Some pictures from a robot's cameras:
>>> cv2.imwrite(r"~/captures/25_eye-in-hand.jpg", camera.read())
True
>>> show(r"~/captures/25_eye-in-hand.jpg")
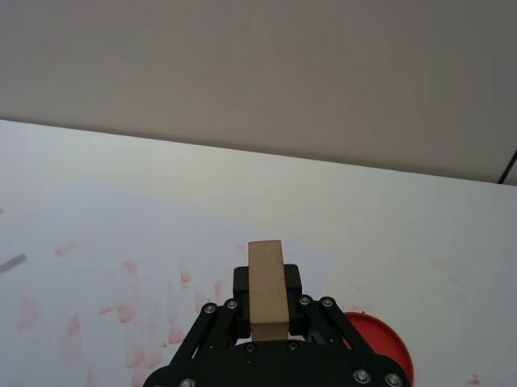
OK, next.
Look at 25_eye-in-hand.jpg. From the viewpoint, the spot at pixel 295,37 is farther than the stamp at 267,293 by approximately 6.2 in.
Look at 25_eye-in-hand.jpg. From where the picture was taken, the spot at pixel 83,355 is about 9.2 in away.
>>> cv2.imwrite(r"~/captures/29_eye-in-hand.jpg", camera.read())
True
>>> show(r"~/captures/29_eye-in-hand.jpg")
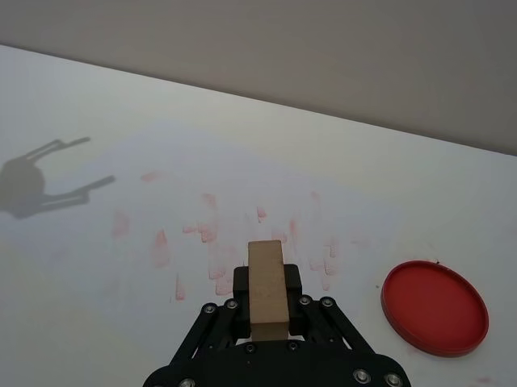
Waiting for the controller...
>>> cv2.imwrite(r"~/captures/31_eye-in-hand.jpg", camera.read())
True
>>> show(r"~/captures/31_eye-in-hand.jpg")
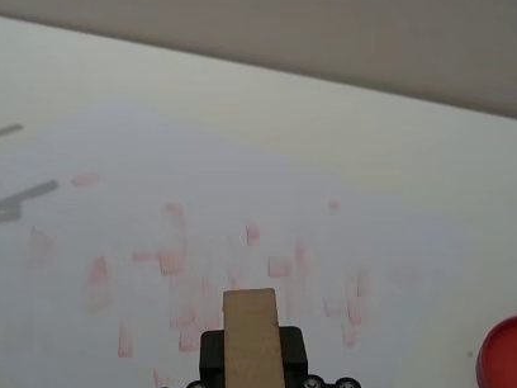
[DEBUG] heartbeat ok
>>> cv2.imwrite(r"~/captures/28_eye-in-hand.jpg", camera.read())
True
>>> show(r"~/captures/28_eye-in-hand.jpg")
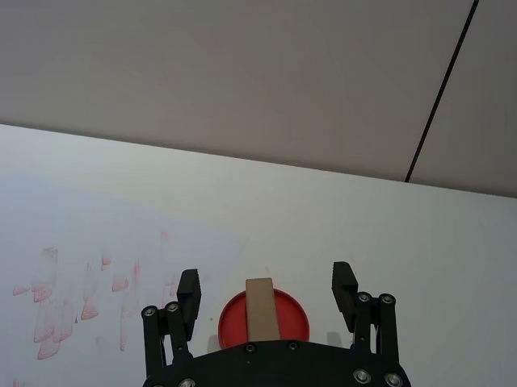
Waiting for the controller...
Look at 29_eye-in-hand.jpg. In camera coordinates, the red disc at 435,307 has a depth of 8.7 in.
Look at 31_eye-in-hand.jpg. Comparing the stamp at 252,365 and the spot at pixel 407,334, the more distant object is the spot at pixel 407,334.
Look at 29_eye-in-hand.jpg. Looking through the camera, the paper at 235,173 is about 12.7 in away.
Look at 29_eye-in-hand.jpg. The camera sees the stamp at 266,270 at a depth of 6.0 in.
